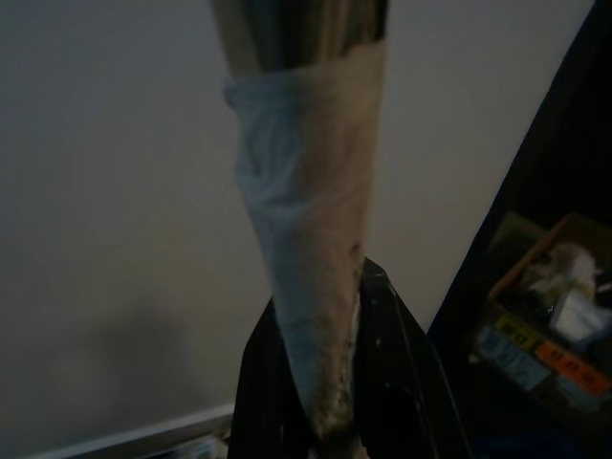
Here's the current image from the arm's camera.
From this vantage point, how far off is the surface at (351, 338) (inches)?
Roughly 2.5 in.

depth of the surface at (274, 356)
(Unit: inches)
Roughly 2.7 in.

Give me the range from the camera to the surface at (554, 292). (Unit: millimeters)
Roughly 842 mm.

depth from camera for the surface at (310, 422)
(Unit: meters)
Roughly 0.066 m.

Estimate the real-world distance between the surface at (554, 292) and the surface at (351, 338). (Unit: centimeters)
Roughly 94.7 cm.

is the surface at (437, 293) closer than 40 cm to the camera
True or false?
False.

